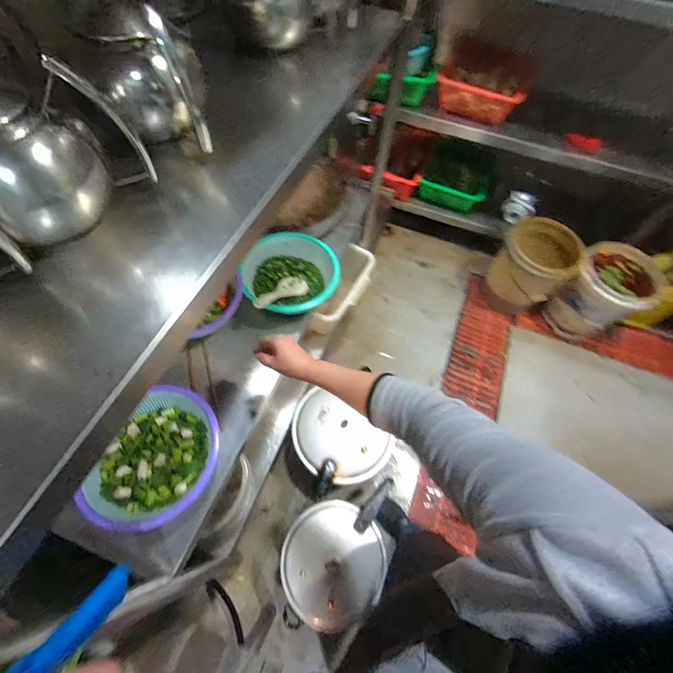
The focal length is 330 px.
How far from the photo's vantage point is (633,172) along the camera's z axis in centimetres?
131.2

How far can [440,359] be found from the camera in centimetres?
150.0

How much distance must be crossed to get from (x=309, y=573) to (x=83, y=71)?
1162mm

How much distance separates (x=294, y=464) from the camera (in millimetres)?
1234

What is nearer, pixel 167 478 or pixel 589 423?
pixel 167 478

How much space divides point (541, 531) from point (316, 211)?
0.904m

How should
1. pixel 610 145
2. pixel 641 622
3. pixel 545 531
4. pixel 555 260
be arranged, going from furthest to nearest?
pixel 555 260 → pixel 610 145 → pixel 545 531 → pixel 641 622

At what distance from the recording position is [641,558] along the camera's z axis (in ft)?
0.529

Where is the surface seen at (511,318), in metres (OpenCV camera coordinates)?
(0.878, -0.092, 1.663)

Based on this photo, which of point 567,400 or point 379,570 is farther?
point 567,400

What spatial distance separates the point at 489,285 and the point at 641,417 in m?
0.852

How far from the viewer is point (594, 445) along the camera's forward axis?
1417 mm

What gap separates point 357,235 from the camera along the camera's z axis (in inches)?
50.49

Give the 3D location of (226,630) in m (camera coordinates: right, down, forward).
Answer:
(-0.299, 0.803, 0.905)

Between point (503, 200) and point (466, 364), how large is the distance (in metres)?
0.798

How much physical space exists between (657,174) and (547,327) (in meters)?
0.690

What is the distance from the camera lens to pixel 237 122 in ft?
2.546

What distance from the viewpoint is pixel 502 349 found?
154.9 cm

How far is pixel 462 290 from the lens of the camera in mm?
1763

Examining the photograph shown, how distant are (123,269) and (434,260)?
5.513ft

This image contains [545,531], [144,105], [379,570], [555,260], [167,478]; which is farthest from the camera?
[555,260]

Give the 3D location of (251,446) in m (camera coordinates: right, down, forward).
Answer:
(-0.291, 0.376, 1.138)

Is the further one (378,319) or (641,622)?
(378,319)
